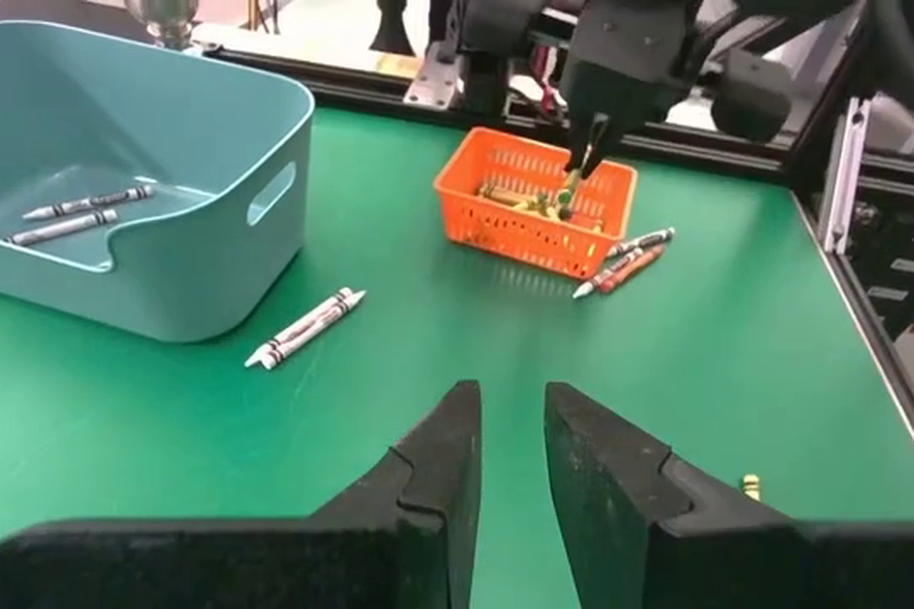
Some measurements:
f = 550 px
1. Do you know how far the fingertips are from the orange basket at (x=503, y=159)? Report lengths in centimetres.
43.0
